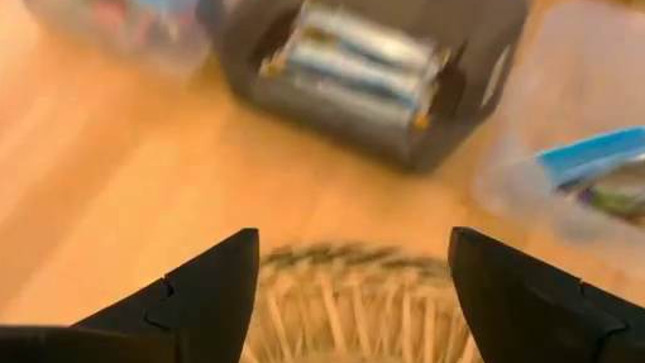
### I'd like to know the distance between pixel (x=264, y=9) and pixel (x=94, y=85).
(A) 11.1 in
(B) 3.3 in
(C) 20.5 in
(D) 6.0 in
D

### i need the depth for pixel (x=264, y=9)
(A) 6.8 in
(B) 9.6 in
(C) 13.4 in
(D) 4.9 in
C

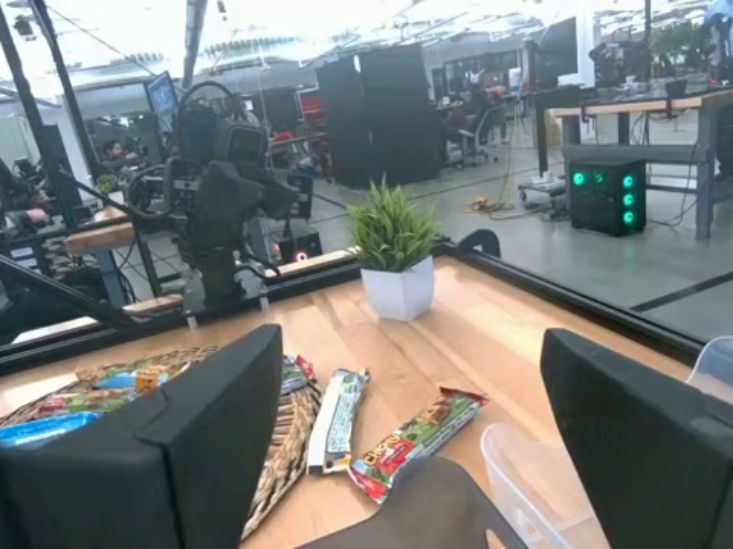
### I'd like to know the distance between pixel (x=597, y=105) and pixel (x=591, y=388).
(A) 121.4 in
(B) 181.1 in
A

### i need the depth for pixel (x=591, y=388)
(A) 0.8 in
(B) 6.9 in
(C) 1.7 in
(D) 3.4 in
D

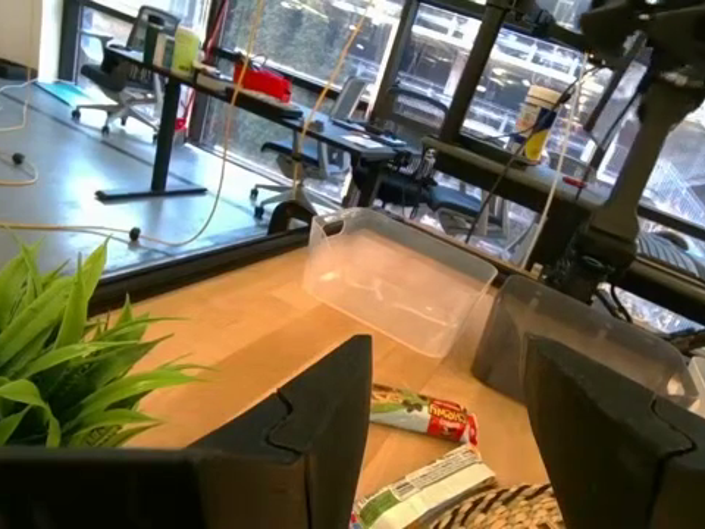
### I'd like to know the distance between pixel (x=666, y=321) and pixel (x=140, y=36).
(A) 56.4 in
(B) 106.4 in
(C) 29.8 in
B

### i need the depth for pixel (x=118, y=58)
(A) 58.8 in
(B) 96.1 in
B

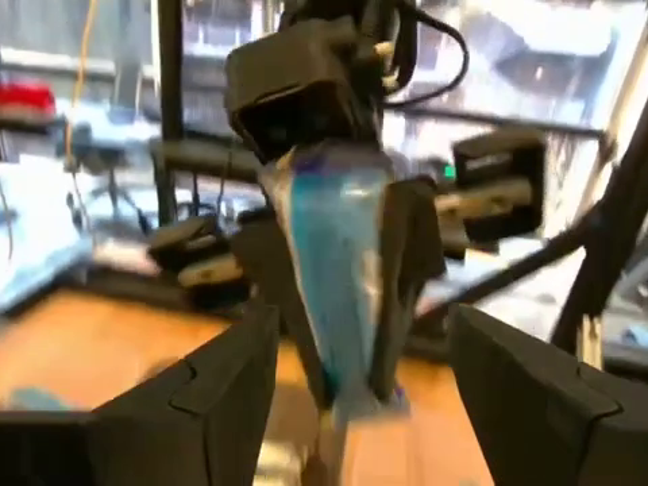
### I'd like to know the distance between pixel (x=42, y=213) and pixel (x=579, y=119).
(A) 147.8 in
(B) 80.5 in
A

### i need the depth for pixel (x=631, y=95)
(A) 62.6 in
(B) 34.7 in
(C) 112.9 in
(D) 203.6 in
C

